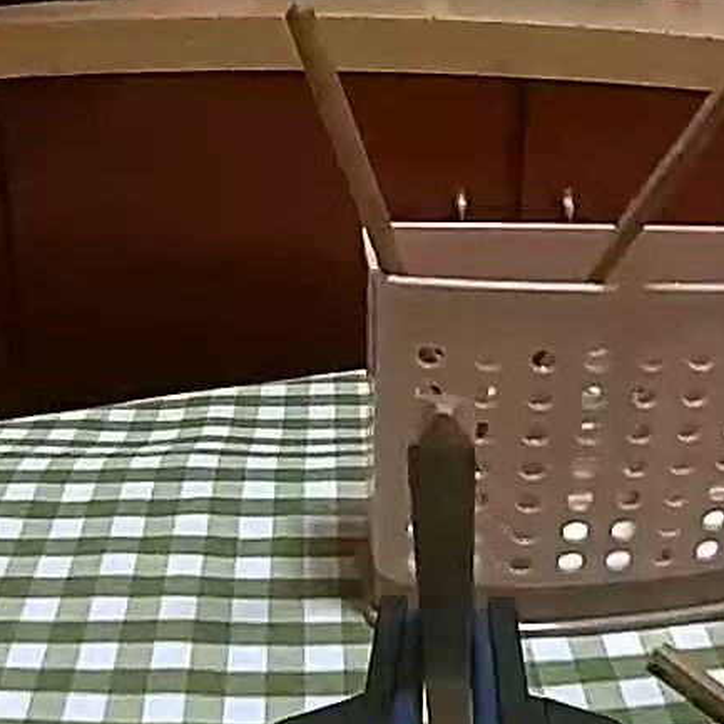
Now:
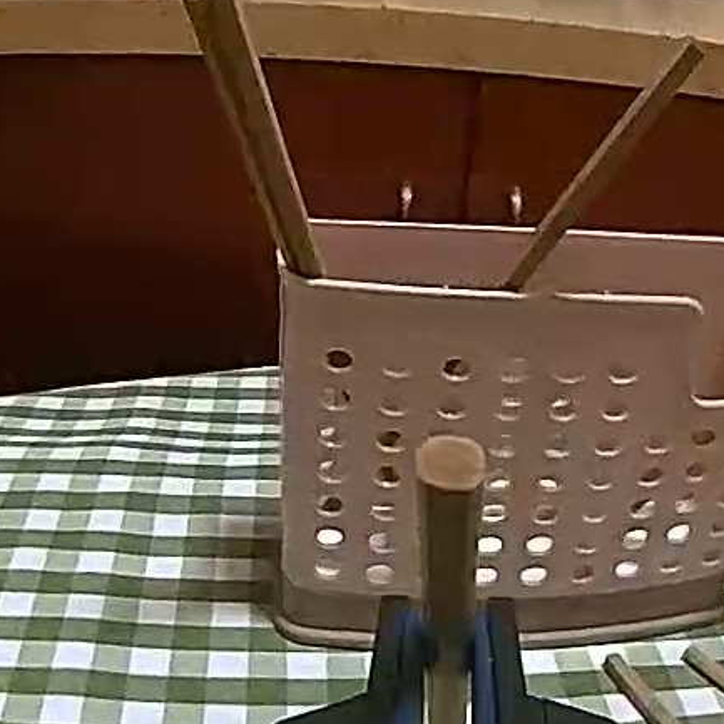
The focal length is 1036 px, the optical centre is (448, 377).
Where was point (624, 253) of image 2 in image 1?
[695, 246]
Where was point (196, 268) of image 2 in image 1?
[245, 280]
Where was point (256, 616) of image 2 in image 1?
[348, 610]
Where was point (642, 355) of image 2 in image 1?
[720, 341]
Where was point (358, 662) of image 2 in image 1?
hidden
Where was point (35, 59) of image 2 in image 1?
[90, 79]
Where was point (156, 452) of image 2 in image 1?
[234, 458]
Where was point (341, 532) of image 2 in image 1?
hidden
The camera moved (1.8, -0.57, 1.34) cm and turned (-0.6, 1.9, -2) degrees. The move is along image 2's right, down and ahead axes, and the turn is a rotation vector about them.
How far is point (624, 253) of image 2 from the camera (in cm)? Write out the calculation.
In image 1: (695, 246)
Lens distortion: small
With the camera's turn undone = (695, 246) rotated by (0.6, -1.9, 2) degrees = (664, 244)
Parallax in x = 664 - 624 = 40 px
Pixels from centre = 664 - 448 = 216 px
Depth = (focal length × move right - pixels from centre × move ahead) / parallax = (1036 × 1.8 - 216 × 1.34) / 40 = (1864.8 - 289.44) / 40 = 1575.36 / 40 = 39.4 cm
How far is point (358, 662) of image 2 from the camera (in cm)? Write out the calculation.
In image 1: hidden, so can't triangulate
Depth by eye ≈ 36.9 cm
